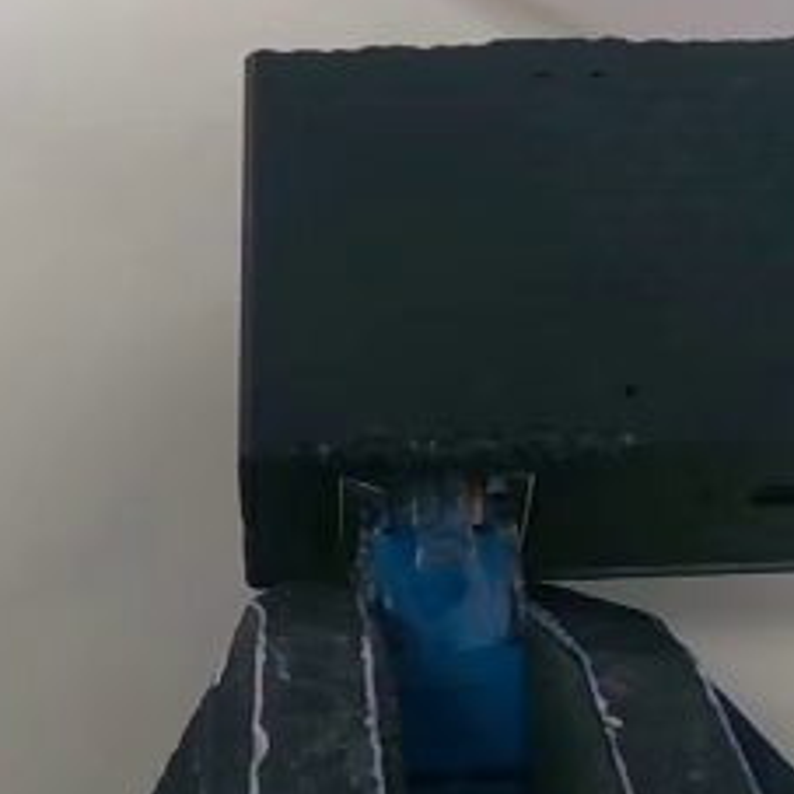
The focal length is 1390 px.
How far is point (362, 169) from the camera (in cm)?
10.7
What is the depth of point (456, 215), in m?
0.10
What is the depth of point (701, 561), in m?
0.10
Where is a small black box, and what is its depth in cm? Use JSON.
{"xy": [638, 274], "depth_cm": 10.0}
